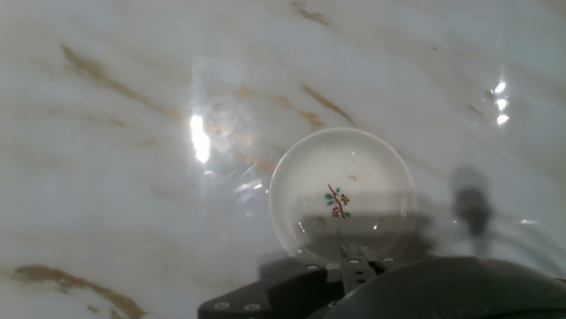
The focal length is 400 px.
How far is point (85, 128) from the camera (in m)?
0.283
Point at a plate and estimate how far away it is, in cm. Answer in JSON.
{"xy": [342, 199], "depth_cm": 28.6}
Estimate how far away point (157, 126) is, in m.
0.286
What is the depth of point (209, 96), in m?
0.290
